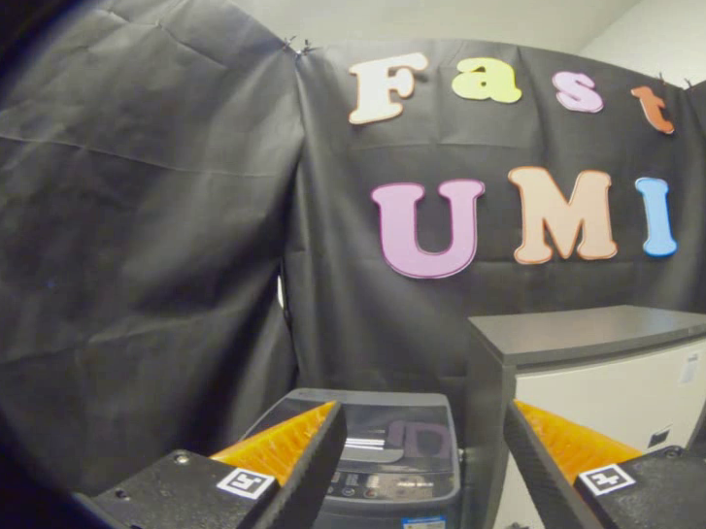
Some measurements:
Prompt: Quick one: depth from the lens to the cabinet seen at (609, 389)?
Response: The camera is 24.3 cm from the cabinet seen at (609, 389).

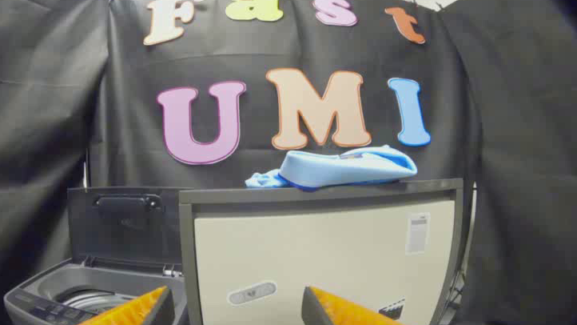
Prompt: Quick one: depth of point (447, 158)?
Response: The camera is 89.8 cm from point (447, 158).

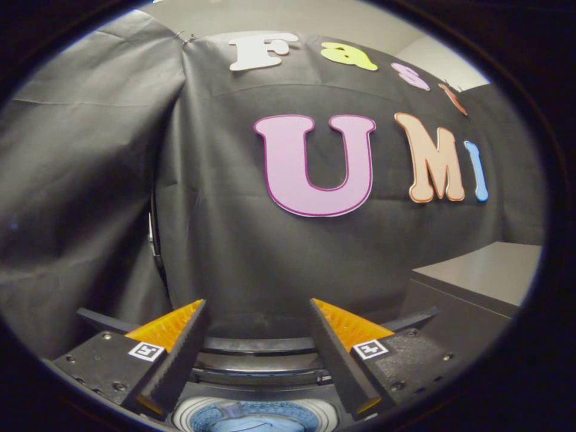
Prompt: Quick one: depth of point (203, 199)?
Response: The camera is 43.7 cm from point (203, 199).

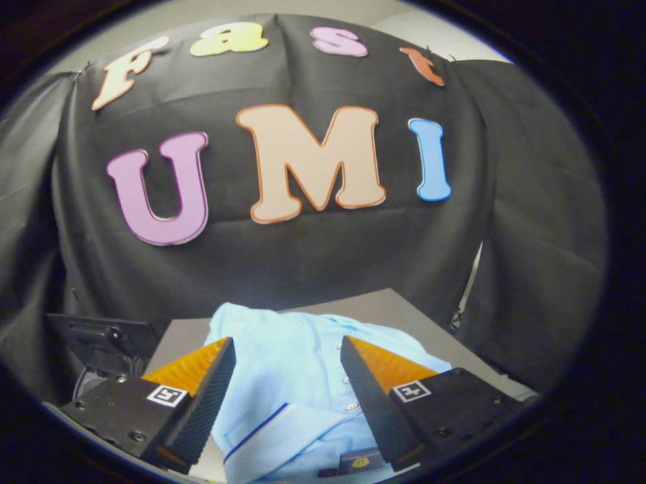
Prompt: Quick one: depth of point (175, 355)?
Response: The camera is 19.4 cm from point (175, 355).

